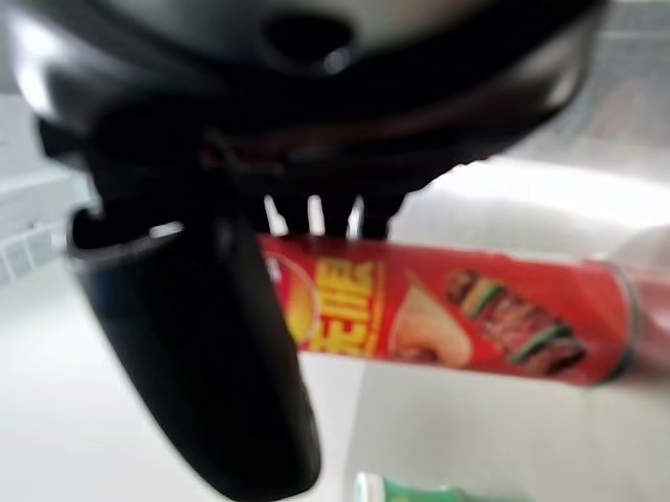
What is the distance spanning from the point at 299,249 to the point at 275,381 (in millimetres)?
62

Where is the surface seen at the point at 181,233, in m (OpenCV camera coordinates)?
(-0.024, -0.004, 0.049)

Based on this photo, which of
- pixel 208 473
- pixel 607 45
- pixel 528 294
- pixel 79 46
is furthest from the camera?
pixel 607 45

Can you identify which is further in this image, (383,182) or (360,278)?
(360,278)

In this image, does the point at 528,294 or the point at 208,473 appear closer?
the point at 208,473

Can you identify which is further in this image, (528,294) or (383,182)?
(528,294)

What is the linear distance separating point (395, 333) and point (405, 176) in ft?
0.213

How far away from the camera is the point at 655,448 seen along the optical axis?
0.435ft

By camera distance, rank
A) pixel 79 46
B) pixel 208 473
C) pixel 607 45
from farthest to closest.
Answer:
pixel 607 45
pixel 208 473
pixel 79 46

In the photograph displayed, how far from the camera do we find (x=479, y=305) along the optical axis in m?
0.113

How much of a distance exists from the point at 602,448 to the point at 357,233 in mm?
169

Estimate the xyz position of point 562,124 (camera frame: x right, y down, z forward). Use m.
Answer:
(0.175, -0.106, 0.243)

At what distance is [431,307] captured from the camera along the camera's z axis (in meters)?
0.114

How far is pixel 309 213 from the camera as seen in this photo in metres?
0.120

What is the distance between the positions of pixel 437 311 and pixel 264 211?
72 millimetres

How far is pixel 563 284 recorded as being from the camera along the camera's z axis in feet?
0.373

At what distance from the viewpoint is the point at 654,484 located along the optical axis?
131 mm

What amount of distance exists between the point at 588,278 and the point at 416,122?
10.7 cm

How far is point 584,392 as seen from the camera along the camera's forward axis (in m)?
0.183

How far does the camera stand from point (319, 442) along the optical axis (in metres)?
0.078

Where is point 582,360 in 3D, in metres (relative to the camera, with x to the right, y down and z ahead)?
(0.090, 0.036, 0.116)

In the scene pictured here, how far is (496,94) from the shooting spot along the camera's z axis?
47 millimetres

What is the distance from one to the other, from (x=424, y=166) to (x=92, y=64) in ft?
0.181
